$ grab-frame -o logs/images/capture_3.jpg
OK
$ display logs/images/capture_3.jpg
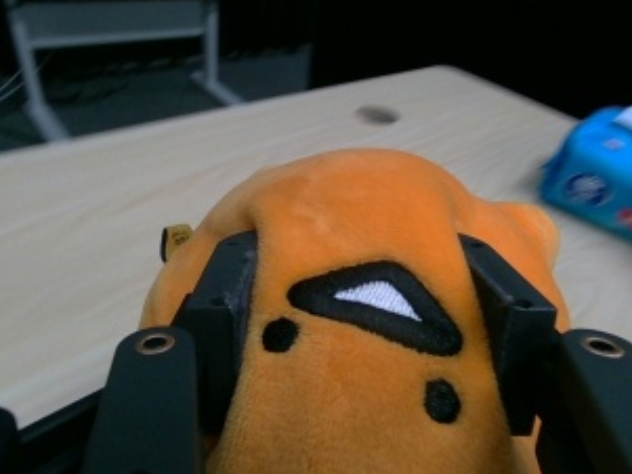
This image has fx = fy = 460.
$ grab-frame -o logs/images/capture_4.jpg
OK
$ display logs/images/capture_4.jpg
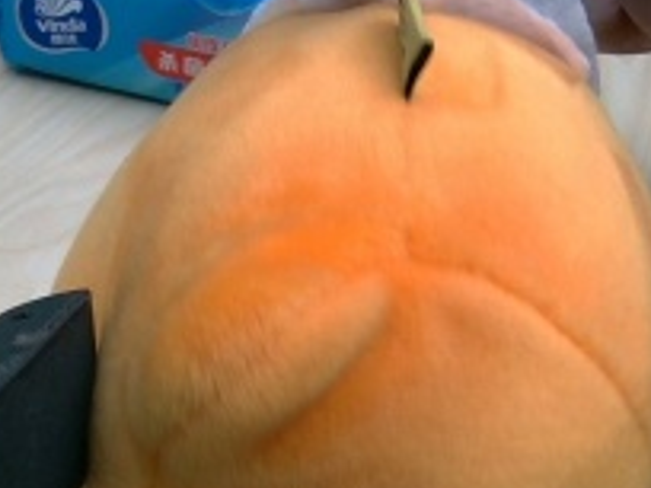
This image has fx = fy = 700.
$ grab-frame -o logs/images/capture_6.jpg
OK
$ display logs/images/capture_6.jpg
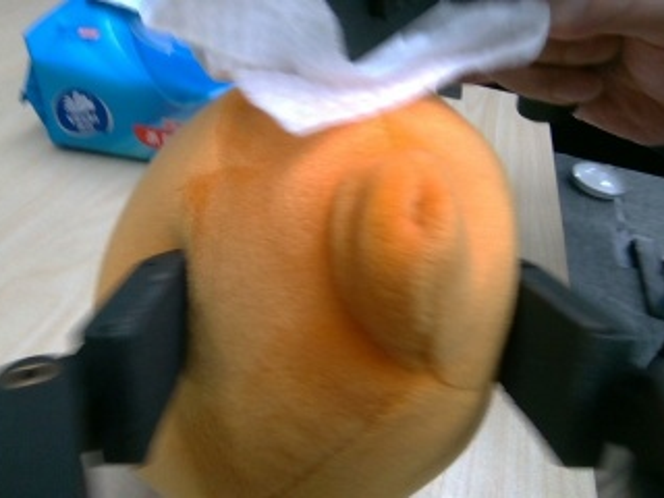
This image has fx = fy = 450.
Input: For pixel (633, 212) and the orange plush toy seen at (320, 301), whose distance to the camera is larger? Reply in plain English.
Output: Comparing the orange plush toy seen at (320, 301) and pixel (633, 212), the more distant object is pixel (633, 212).
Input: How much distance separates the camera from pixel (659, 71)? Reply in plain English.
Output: The distance between the lens and pixel (659, 71) is 15.9 cm.
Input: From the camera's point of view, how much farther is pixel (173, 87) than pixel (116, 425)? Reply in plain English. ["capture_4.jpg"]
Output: Pixel (173, 87) sits deeper in the scene than pixel (116, 425), by 19.3 cm.
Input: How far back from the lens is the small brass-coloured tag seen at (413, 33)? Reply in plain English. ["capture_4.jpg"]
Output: By my estimate, the small brass-coloured tag seen at (413, 33) is 8.3 cm from the camera.
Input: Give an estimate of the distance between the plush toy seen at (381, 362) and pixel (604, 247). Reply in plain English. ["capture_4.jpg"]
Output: Pixel (604, 247) lies at a distance from the plush toy seen at (381, 362) of about 3.0 cm.
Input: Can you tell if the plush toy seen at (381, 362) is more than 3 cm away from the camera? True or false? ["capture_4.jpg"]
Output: true
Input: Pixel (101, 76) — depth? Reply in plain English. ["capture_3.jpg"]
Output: The range from the camera to pixel (101, 76) is 212.1 cm.
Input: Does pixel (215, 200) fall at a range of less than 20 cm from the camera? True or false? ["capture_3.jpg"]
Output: false
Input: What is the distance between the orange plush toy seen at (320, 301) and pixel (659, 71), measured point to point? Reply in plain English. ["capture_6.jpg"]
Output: The distance separating the orange plush toy seen at (320, 301) and pixel (659, 71) is roughly 15.4 cm.
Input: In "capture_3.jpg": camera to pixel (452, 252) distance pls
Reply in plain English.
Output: Pixel (452, 252) sits 9.0 cm from the camera.
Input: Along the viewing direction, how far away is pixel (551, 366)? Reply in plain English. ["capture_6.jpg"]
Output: From the lens, pixel (551, 366) is about 7.7 cm away.
